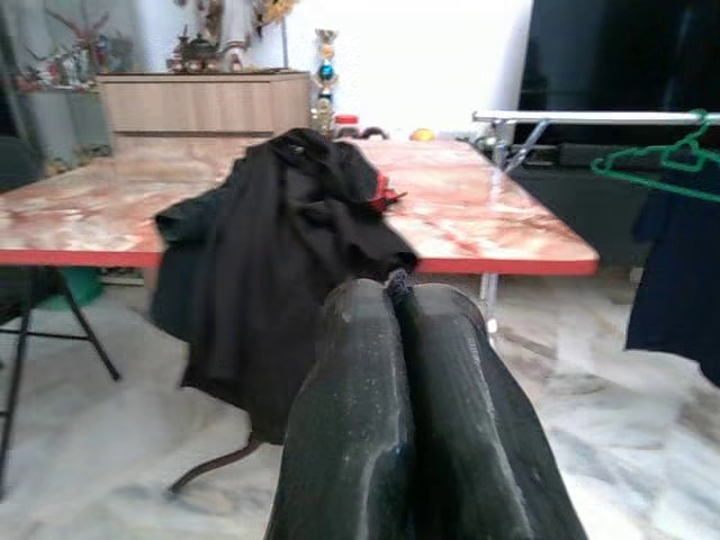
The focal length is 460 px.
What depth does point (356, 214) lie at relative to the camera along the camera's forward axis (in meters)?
0.53

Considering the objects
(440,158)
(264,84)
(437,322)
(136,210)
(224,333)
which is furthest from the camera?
(264,84)

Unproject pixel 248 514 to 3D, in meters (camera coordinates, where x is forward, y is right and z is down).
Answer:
(0.980, -0.255, 0.537)

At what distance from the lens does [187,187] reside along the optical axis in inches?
29.37

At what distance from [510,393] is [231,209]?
18.60 inches

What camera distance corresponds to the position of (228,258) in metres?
0.46

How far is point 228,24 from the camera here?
5.186 ft

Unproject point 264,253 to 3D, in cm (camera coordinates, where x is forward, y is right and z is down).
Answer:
(46.3, -10.2, -1.4)

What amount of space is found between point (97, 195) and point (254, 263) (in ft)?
1.39

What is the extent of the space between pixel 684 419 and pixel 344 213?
1.30 meters

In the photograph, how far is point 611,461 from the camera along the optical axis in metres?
1.14

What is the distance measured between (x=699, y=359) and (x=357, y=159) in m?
1.04

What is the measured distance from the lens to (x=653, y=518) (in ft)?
3.28

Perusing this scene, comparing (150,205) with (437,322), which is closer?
(437,322)

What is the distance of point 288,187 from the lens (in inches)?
21.28

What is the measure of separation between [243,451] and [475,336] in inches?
38.74

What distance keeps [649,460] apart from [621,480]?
122 mm

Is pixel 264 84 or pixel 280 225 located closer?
pixel 280 225

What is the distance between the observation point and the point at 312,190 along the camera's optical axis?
55.2cm

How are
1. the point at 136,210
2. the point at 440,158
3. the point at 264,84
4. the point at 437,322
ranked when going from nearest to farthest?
the point at 437,322 < the point at 136,210 < the point at 440,158 < the point at 264,84

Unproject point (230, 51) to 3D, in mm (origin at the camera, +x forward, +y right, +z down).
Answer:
(1602, -478, -762)

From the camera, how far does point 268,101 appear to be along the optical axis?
54.51 inches

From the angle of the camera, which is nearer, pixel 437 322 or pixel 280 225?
pixel 437 322
